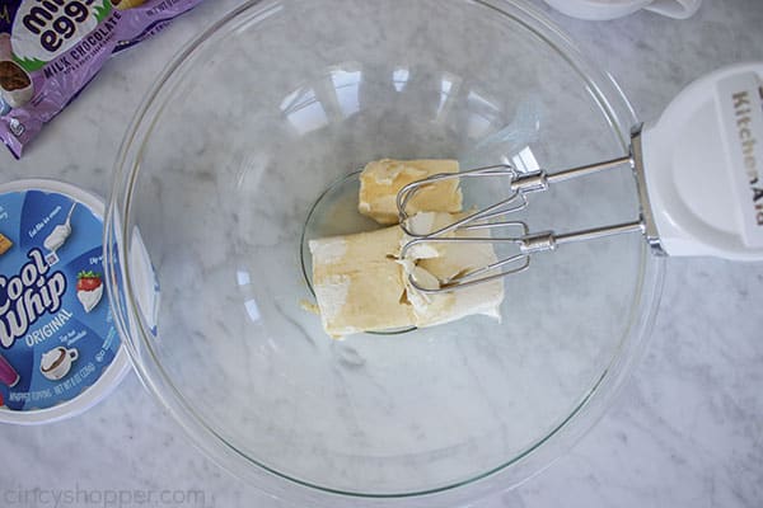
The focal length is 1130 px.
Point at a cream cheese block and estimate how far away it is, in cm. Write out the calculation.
Location: (385, 281)
Endpoints: (314, 283), (500, 281)
Size in pixels = sqrt((500 - 314)**2 + (283 - 281)**2) = 186 px
Physical size ~ 12.1 cm
Distance = focal length * physical size / size in pixels = 1130 * 12.1 / 186 = 73.5 cm
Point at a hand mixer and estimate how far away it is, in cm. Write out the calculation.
Location: (666, 174)
Endpoints: (402, 255), (761, 149)
Size in pixels = sqrt((761 - 402)**2 + (255 - 149)**2) = 374 px
Physical size ~ 19.1 cm
Distance = focal length * physical size / size in pixels = 1130 * 19.1 / 374 = 57.7 cm
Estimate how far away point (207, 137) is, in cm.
76.3
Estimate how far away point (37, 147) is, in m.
0.791
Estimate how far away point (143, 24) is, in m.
0.773
